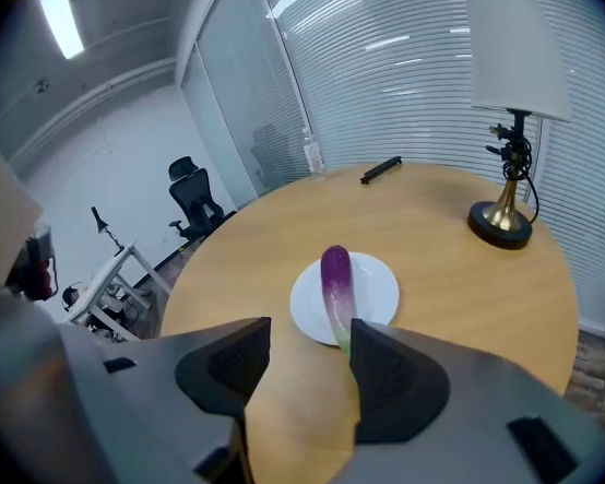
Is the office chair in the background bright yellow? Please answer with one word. No
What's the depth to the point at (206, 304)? 31.5 cm
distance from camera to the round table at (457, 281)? 17.4 cm
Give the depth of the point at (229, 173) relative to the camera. 218.2 cm
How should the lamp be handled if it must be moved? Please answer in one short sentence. Hold it by its sturdy stem or base, keeping the cord clear and avoiding pressure on the shade.
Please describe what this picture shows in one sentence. A gripper with dark fingertips is positioned over a round wooden table holding a plate with a purple and pale green vegetable, a lamp and a black pen-like object, in a room with an office chair and window blinds.
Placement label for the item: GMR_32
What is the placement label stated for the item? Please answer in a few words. The label is GMR_32.
